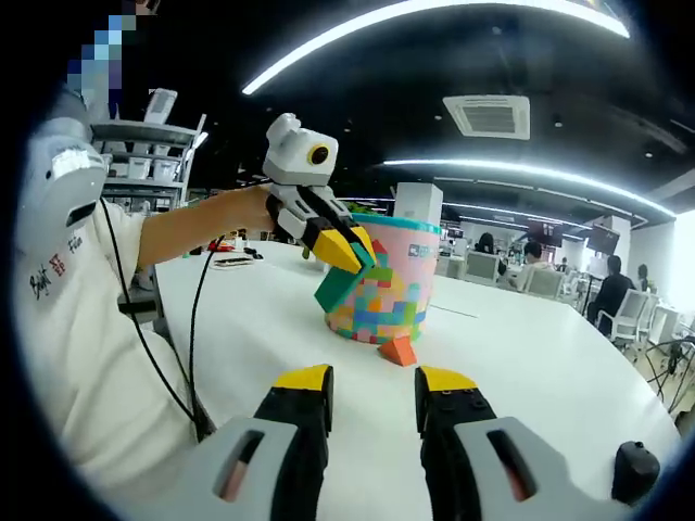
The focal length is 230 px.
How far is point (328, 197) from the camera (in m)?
0.28
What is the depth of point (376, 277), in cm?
34.2
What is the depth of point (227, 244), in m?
1.10
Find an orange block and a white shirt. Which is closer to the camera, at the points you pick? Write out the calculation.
Orange block: at (396, 350), depth ≈ 30.5 cm
White shirt: at (522, 279), depth ≈ 204.3 cm
Comparison: 30.5 < 204.3
Closer to the camera: orange block
